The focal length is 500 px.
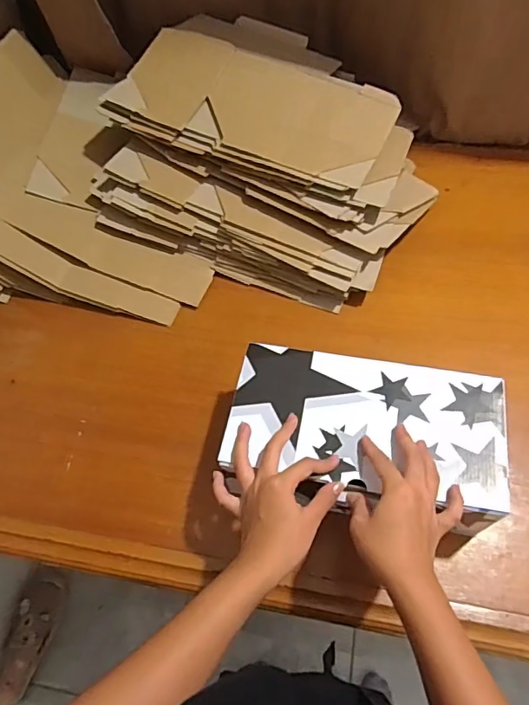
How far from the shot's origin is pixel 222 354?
68.5 centimetres

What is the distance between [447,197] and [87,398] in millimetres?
627

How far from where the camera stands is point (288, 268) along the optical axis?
0.699 m

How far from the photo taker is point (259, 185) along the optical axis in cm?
69.0

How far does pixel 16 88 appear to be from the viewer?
0.763 m

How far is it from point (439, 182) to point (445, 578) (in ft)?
1.972

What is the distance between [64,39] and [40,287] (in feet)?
1.287

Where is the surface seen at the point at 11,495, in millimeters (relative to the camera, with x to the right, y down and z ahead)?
(-302, 171, 595)

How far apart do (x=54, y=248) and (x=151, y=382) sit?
0.261 m

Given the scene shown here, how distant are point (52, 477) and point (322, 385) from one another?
348 millimetres

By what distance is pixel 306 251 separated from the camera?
685mm

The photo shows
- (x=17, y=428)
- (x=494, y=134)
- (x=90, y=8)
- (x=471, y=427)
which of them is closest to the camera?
(x=471, y=427)

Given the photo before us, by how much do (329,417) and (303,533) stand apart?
0.130m

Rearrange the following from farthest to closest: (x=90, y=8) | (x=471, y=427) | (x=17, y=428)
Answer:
(x=90, y=8)
(x=17, y=428)
(x=471, y=427)

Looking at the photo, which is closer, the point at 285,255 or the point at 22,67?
the point at 285,255

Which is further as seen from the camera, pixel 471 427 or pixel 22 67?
pixel 22 67

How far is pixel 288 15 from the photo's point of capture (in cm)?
82.2

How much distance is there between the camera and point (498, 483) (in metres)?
0.480

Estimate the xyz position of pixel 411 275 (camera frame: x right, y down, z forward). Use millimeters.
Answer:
(214, -112, 726)

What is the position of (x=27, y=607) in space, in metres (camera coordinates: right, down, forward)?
(-0.555, 0.598, 1.166)

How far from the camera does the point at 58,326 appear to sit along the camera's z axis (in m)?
0.712

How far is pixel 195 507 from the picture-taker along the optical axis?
58.0 centimetres

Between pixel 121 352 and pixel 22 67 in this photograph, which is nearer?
pixel 121 352
